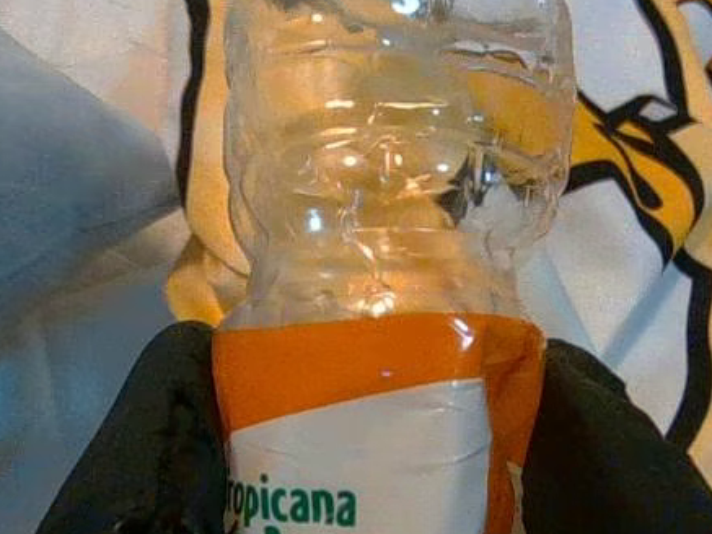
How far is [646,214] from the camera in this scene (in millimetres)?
190

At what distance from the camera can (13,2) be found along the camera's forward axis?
0.31m

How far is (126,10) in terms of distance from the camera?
30.7 cm

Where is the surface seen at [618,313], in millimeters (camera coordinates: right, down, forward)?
(66, 12, 173)

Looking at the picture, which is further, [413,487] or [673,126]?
[673,126]

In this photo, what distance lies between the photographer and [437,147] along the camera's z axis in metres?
0.09

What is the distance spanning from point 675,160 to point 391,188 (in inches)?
5.53

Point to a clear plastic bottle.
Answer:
[385,345]

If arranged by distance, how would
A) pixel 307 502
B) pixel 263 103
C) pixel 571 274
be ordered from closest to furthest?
1. pixel 307 502
2. pixel 263 103
3. pixel 571 274

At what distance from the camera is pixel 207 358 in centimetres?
8.1

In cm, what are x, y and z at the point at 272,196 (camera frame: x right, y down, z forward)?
(-1.1, -0.9, 8.8)

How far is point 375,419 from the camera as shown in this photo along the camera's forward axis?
0.07m

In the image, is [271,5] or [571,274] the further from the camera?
[571,274]

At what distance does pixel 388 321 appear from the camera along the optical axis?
7.2cm

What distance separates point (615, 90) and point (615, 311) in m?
0.07

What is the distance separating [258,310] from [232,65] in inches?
1.52

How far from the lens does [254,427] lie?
0.07m
